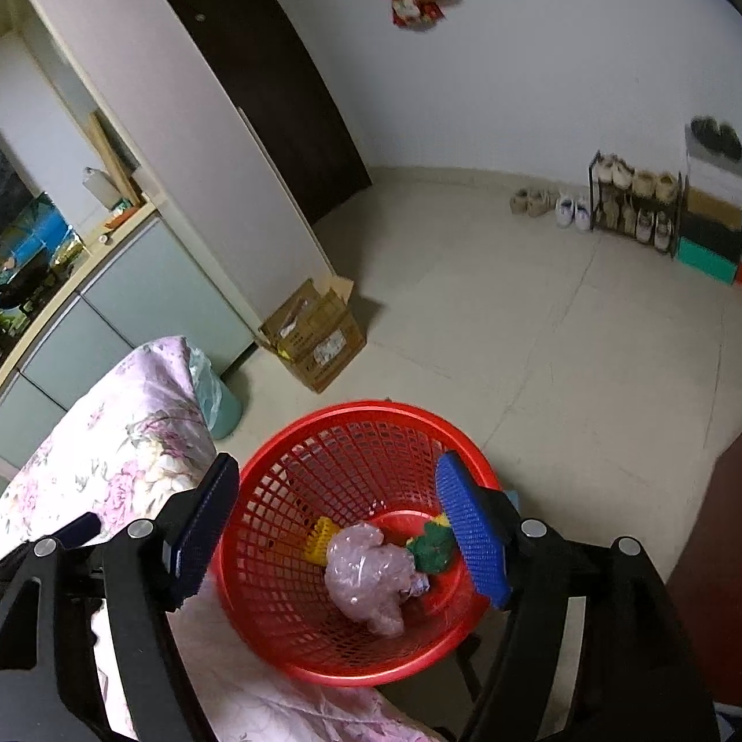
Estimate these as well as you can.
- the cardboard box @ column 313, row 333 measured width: 29.9 cm
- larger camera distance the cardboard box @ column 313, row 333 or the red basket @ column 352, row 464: the cardboard box
